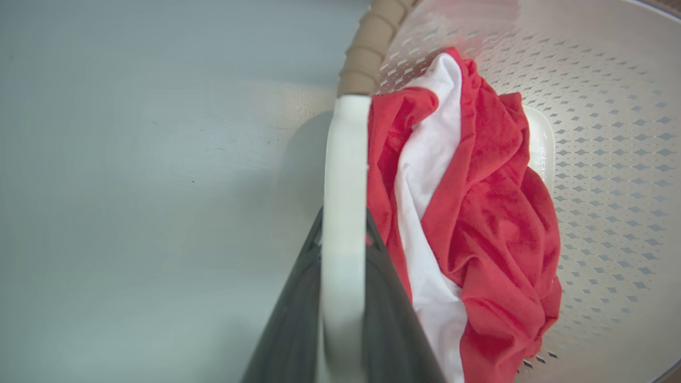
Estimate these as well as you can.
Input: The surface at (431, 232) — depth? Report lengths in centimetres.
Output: about 16.5 centimetres
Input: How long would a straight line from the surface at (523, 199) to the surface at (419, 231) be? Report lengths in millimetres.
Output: about 72 millimetres
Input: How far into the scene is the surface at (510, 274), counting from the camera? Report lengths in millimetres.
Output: about 159 millimetres
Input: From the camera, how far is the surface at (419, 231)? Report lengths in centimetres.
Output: about 16.0 centimetres
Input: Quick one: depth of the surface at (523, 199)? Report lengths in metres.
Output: about 0.165 metres
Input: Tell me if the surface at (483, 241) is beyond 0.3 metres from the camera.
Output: no
